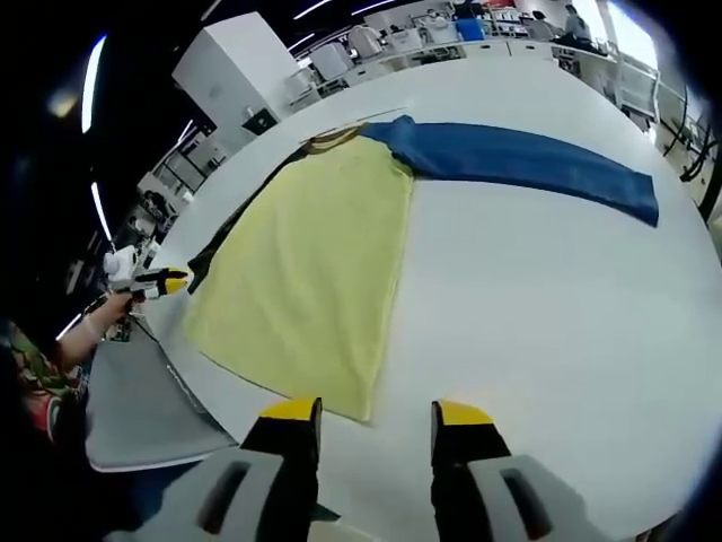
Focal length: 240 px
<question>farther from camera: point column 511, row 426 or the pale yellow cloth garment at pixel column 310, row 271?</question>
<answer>the pale yellow cloth garment at pixel column 310, row 271</answer>
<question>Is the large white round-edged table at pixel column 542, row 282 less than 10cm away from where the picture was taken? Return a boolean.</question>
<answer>false</answer>
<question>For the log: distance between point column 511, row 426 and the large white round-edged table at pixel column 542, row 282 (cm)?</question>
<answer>8.7cm</answer>
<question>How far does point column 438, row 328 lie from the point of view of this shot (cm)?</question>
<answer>13.9cm</answer>
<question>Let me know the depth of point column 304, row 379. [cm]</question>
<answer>16.0cm</answer>
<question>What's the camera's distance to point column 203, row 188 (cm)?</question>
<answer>118.7cm</answer>
